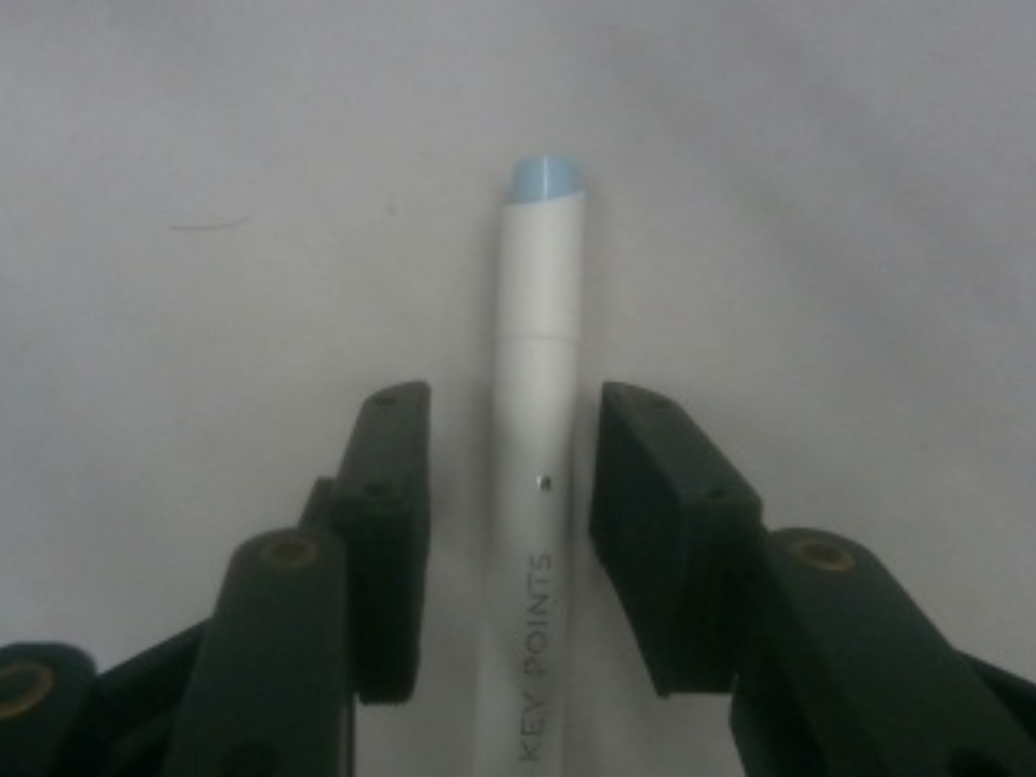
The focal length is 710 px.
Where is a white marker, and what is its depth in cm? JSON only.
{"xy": [529, 655], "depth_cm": 9.7}
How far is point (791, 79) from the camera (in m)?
0.113
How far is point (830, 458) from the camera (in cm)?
10.8
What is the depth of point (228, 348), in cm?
11.6
